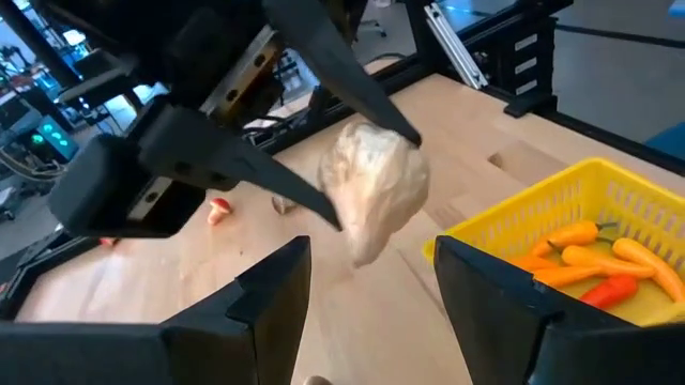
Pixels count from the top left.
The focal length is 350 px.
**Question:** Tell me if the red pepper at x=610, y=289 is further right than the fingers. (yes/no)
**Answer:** yes

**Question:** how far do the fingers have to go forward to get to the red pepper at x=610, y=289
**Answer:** Moving straight along its axis, the tool tip reaches the level of the red pepper at x=610, y=289 after 9.4 cm.

